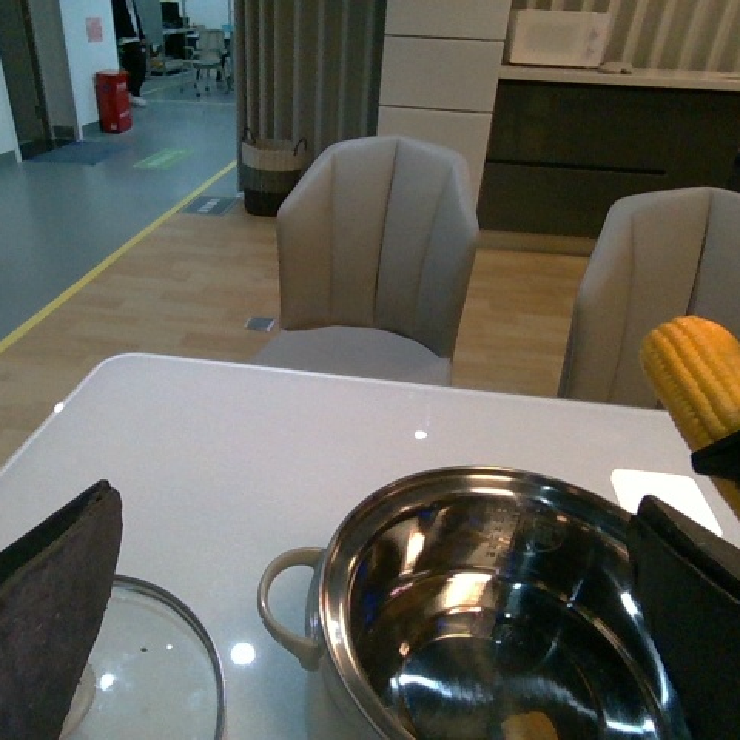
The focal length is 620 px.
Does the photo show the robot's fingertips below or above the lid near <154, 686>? Above.
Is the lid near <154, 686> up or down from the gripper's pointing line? Down.
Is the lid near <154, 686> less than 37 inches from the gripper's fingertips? Yes.
